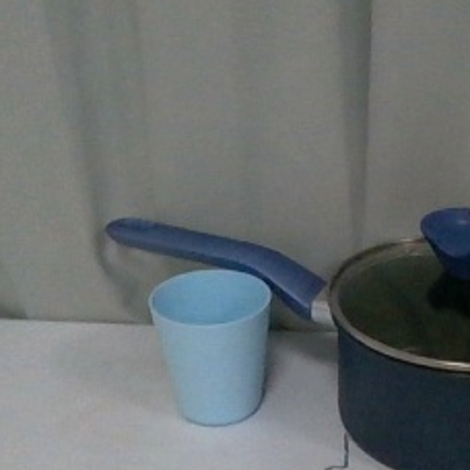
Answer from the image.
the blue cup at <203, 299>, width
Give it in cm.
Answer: Looks like 6.3 cm.
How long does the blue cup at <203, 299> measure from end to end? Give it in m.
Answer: Around 0.102 m long.
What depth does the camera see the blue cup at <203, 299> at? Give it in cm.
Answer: Its depth is about 55.4 cm.
